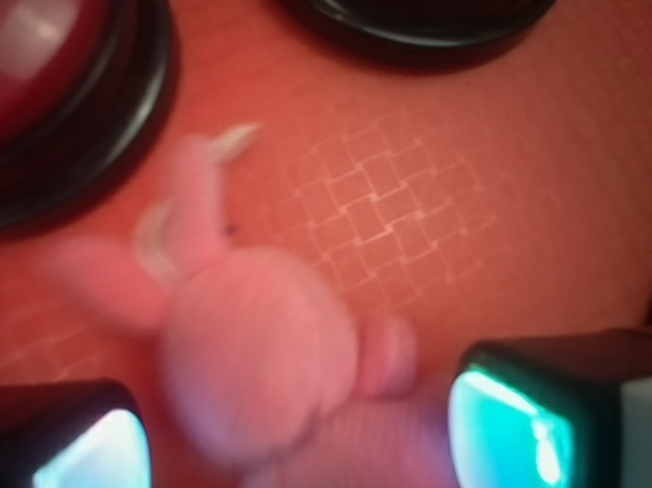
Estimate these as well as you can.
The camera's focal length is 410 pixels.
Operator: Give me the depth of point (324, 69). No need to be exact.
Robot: around 4 inches
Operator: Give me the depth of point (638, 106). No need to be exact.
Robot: around 4 inches
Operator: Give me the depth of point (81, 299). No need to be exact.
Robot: around 3 inches
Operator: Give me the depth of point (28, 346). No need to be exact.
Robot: around 3 inches
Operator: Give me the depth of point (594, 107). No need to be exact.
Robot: around 4 inches
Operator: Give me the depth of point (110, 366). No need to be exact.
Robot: around 3 inches
